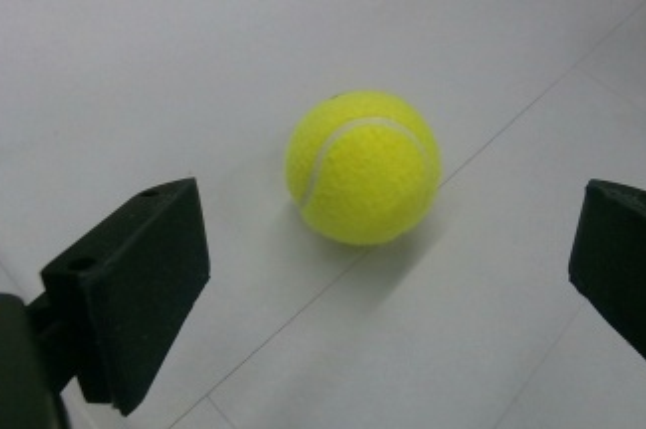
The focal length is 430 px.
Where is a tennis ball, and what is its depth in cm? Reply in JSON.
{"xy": [362, 161], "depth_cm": 15.8}
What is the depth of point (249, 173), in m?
0.216
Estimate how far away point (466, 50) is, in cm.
28.7
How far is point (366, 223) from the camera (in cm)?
16.8
